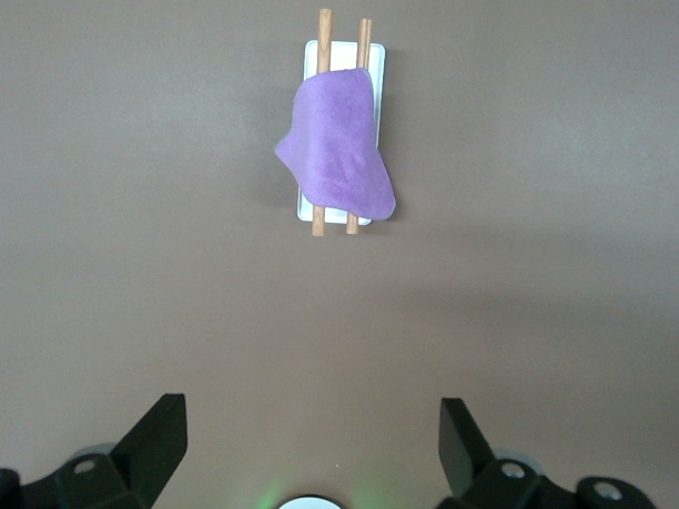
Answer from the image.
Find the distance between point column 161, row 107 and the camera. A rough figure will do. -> ~60 centimetres
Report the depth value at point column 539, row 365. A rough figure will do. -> ~64 centimetres
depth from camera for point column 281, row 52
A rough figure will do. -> ~58 centimetres
